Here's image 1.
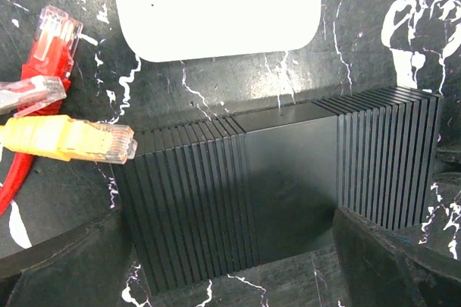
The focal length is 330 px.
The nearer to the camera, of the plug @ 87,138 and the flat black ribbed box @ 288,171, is the plug.
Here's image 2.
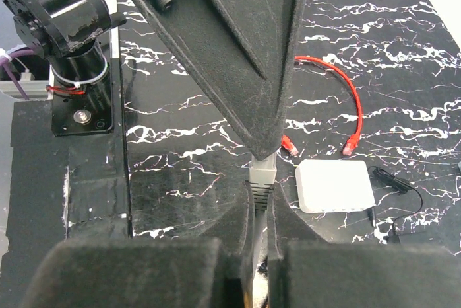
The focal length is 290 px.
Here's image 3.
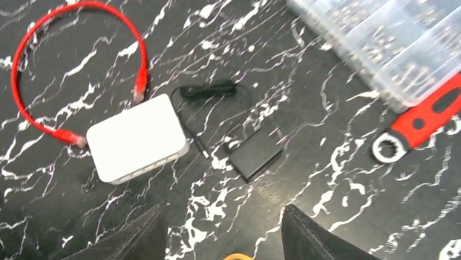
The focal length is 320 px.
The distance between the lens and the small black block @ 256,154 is 34 cm.
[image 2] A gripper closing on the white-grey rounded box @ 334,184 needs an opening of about 7 cm.
